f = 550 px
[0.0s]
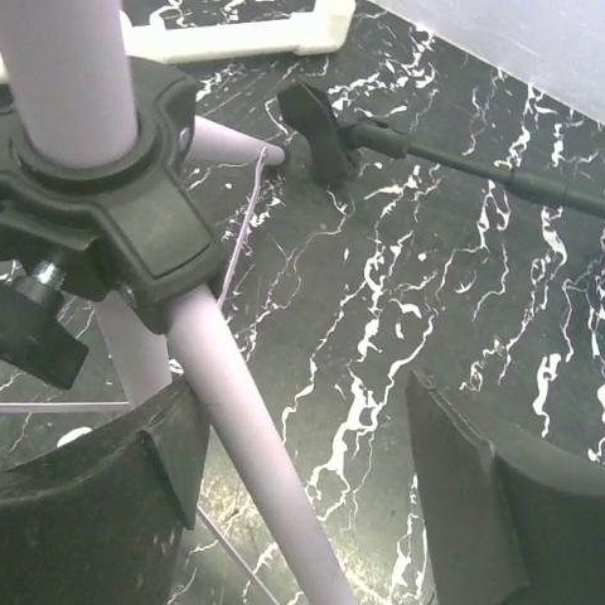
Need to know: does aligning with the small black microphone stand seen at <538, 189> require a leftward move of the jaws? no
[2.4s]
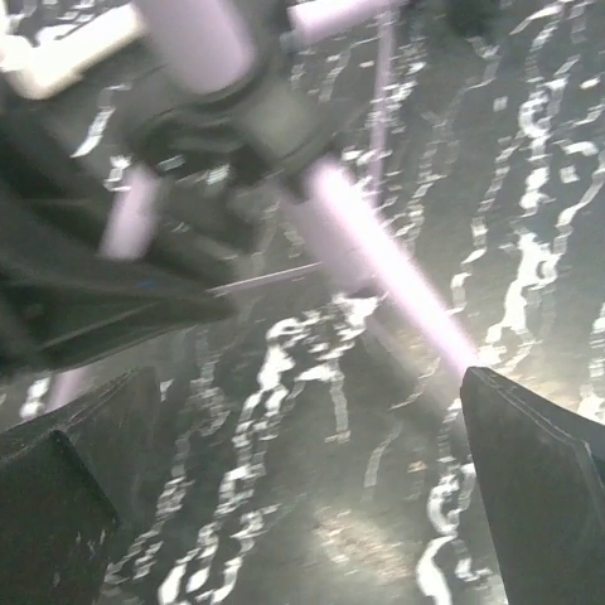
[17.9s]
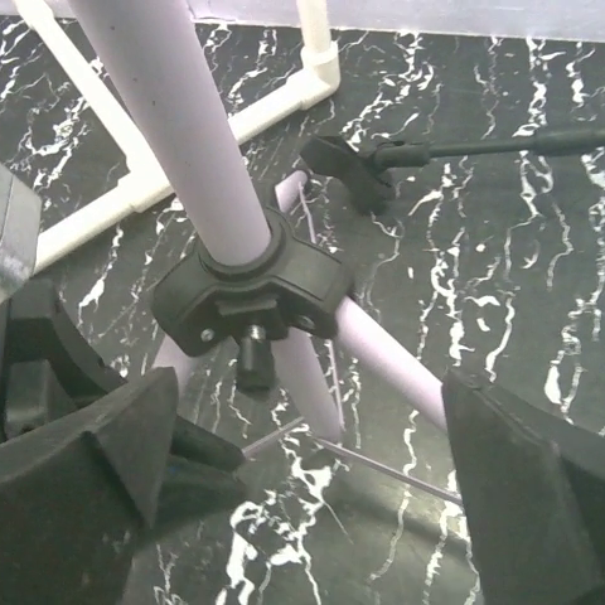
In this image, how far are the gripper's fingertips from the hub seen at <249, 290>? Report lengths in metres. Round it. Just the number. 0.03
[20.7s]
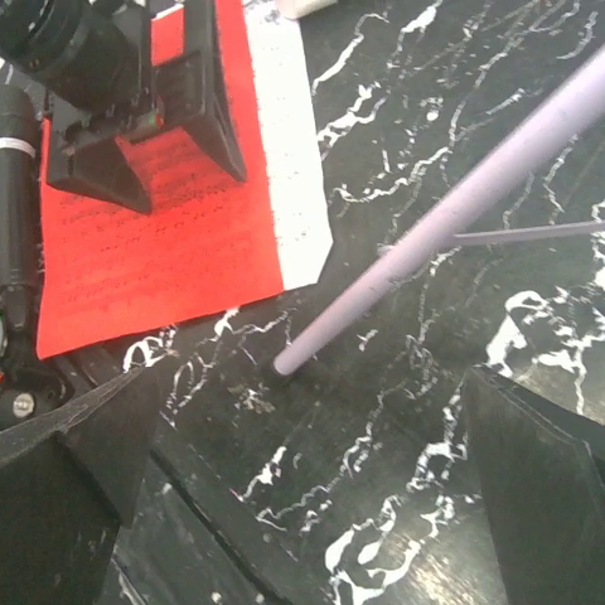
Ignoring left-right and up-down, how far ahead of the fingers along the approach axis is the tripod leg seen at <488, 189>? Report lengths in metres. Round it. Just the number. 0.06
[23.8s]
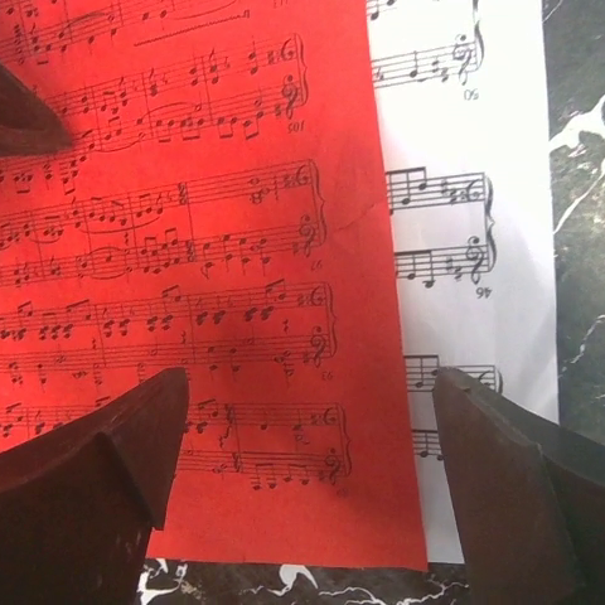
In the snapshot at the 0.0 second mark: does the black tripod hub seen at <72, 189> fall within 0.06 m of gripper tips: no
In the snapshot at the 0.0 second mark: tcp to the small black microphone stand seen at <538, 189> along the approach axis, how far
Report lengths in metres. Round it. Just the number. 0.24
